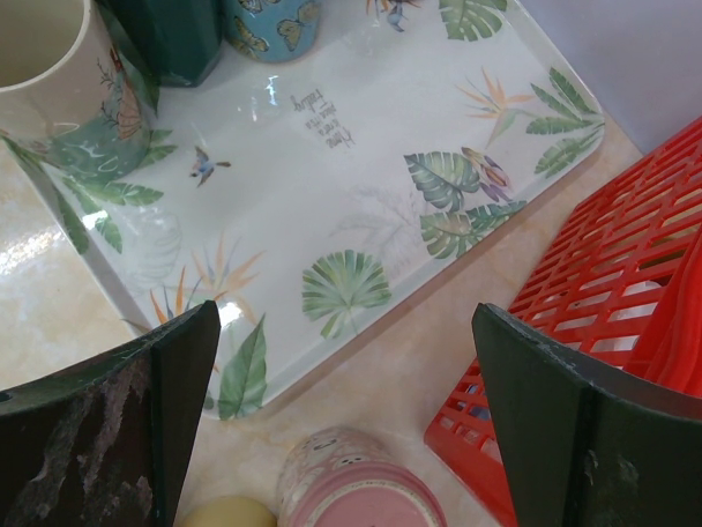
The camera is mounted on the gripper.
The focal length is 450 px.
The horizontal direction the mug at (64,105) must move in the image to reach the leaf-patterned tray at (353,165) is right.
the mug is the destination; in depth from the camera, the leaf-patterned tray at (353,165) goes closer
